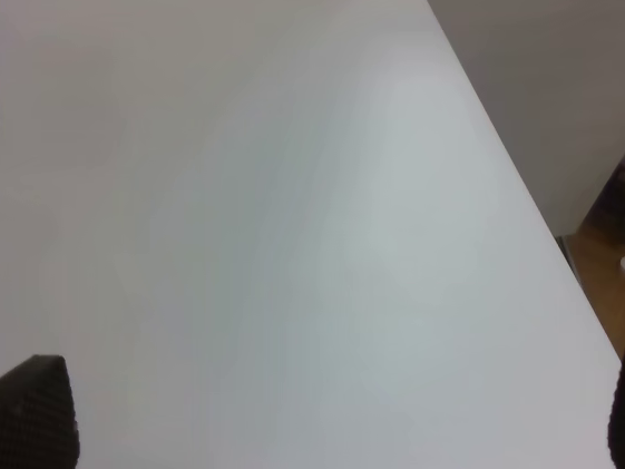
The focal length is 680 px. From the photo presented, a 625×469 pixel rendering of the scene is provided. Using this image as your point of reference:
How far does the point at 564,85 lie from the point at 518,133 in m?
0.099

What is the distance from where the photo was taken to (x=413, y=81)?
55.9cm

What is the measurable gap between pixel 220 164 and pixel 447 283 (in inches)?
7.01

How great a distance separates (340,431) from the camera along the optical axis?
1.170 ft

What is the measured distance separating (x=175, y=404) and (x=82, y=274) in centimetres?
10.5

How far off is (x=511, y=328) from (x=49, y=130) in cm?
34.0

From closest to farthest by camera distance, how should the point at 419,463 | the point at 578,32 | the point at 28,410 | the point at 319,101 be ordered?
the point at 28,410
the point at 419,463
the point at 319,101
the point at 578,32

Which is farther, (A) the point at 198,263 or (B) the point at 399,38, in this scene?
(B) the point at 399,38

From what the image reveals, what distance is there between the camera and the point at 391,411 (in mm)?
366

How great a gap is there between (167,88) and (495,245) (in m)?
0.272

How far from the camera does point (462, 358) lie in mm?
391

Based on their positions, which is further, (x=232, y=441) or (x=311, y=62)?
(x=311, y=62)

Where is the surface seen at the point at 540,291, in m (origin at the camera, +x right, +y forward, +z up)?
(0.145, 0.428, -0.036)

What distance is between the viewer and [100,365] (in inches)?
14.61

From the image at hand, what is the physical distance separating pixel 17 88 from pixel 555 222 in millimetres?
993

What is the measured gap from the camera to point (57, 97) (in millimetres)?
509

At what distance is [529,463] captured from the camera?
353 mm

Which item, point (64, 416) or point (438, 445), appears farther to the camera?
point (438, 445)

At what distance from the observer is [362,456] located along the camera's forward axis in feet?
1.144

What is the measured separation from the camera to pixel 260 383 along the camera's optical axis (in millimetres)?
371

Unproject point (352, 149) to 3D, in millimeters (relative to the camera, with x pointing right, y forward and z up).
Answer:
(30, 499, 62)

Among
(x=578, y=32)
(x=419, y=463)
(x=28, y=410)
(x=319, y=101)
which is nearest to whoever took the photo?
(x=28, y=410)

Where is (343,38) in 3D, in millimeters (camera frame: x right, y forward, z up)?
(27, 590, 169)
